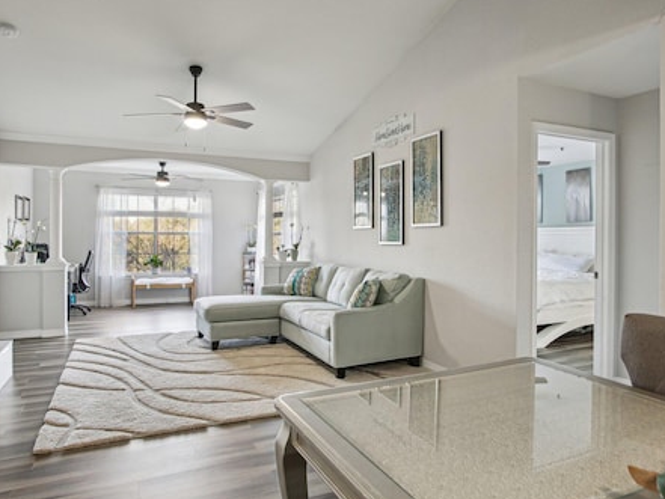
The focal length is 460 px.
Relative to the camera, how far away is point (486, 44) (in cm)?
353

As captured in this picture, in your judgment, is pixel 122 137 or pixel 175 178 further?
pixel 175 178

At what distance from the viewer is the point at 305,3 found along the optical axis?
366 cm

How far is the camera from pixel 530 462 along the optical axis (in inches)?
39.3

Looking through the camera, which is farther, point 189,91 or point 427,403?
point 189,91

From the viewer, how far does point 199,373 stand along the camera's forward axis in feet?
13.2

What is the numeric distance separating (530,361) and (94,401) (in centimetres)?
298

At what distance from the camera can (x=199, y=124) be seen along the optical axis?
414cm

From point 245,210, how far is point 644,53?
7519mm

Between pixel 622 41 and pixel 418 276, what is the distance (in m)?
2.41

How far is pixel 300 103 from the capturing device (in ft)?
17.3

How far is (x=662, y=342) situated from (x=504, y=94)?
7.73 ft

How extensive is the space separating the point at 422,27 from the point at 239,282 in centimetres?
644

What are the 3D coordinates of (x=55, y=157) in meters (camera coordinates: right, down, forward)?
(-3.42, -1.14, 5.68)

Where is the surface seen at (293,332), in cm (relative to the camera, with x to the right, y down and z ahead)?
(-41, 86, 485)

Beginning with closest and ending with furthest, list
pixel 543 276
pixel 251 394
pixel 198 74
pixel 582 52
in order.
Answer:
pixel 582 52
pixel 251 394
pixel 198 74
pixel 543 276

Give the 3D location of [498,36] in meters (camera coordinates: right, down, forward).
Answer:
(1.25, -1.60, 3.42)

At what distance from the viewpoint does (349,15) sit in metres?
3.84

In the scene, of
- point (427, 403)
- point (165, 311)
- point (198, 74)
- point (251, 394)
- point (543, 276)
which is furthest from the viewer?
point (165, 311)

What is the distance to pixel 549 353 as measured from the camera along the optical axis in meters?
4.81

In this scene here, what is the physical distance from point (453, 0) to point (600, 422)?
361 cm

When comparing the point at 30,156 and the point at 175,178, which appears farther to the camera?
the point at 175,178

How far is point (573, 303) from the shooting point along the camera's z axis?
4.83 metres
